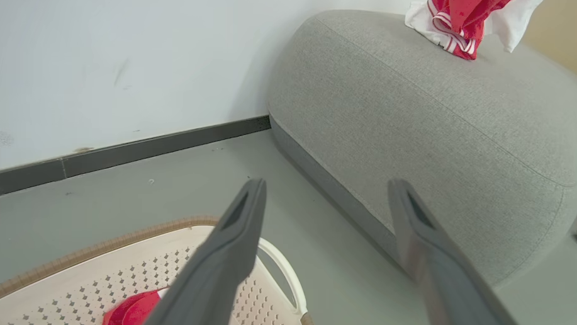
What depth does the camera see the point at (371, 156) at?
approx. 47.5 centimetres
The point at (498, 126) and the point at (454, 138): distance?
approx. 5.6 centimetres
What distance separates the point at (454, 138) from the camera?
approx. 38.2 centimetres
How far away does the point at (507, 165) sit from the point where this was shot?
approx. 34.9 centimetres
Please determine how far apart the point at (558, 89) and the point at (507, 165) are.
approx. 31.8 centimetres
